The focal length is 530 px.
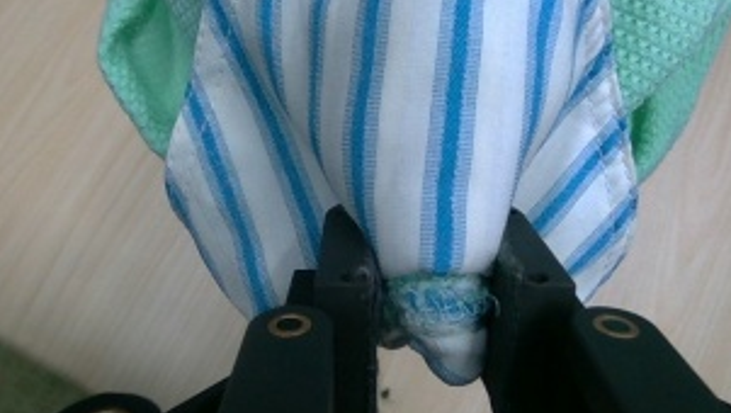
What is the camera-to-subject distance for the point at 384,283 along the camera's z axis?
86mm

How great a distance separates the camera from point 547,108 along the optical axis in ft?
0.270

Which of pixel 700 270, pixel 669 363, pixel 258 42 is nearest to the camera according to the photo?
pixel 669 363

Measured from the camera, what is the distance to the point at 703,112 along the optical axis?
0.973ft

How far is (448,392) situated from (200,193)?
19.7 centimetres

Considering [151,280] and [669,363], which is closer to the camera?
[669,363]

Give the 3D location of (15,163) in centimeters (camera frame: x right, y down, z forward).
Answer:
(-19.2, -2.3, 29.1)

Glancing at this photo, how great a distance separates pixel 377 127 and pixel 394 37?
0.042ft

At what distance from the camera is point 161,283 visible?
273mm

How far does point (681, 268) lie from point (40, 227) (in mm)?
340

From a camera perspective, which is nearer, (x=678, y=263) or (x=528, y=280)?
(x=528, y=280)

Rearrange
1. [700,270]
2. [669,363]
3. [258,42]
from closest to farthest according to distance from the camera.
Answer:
[669,363]
[258,42]
[700,270]

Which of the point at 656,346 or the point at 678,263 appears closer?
the point at 656,346

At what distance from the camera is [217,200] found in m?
0.101

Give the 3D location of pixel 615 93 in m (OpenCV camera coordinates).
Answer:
(0.043, -0.020, 0.090)

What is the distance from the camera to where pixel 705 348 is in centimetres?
26.3

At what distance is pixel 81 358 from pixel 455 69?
0.262 metres

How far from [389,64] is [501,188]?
2.5cm

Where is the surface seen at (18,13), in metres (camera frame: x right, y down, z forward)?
(-0.208, -0.116, 0.317)

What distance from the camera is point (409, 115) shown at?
0.252ft

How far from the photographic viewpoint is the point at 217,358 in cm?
26.3

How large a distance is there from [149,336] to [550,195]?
0.762ft

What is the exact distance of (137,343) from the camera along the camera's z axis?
0.265m
